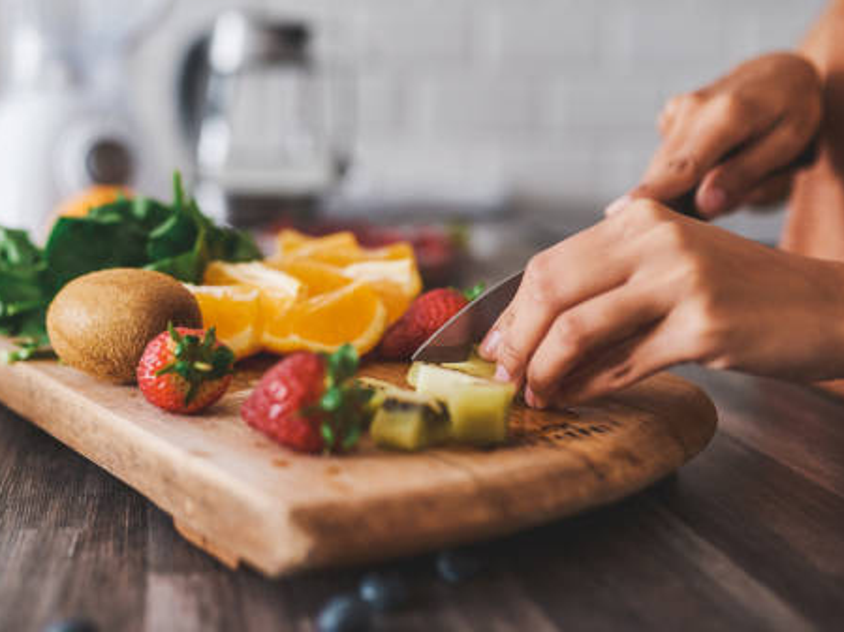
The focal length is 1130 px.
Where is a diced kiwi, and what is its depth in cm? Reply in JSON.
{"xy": [468, 403], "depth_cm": 42.1}
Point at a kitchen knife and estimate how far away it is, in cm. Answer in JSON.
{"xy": [468, 324], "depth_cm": 51.0}
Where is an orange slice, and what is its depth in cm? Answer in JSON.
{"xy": [329, 322], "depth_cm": 54.5}
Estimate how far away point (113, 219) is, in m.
0.60
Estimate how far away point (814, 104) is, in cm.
60.5
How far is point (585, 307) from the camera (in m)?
0.42
